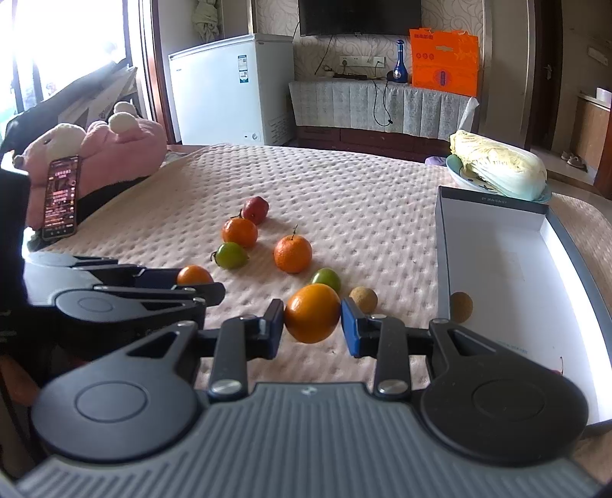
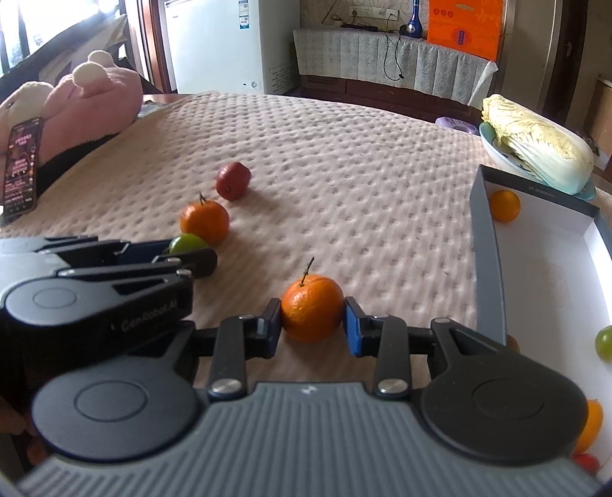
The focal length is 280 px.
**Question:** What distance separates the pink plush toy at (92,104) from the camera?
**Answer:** 12.6 in

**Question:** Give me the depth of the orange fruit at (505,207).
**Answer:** 8.7 in

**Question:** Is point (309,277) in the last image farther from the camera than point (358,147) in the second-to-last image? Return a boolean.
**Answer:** false

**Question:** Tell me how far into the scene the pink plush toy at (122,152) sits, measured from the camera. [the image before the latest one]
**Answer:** 17.4 in

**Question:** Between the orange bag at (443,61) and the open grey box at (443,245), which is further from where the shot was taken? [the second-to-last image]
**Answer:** the orange bag

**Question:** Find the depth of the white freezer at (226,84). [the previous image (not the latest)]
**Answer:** 66.2 in

